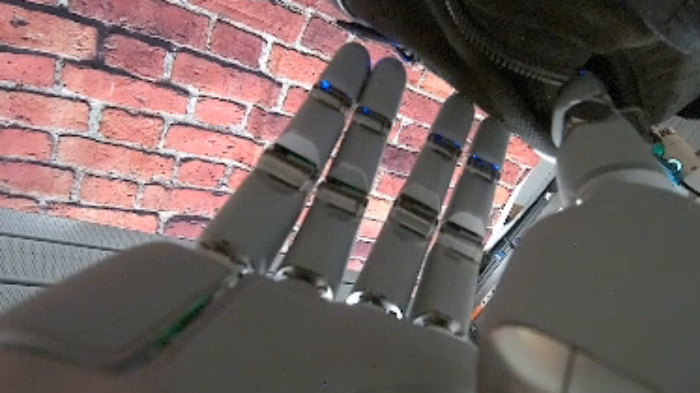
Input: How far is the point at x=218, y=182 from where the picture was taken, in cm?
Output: Roughly 97.0 cm.
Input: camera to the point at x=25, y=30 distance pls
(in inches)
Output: I'd say 28.4 in.
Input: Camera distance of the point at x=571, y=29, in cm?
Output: I'd estimate 10.3 cm.
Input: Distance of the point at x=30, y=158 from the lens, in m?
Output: Depth: 0.850 m.
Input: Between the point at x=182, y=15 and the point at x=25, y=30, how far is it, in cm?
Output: Close to 21.1 cm.
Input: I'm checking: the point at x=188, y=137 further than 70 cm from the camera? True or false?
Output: true
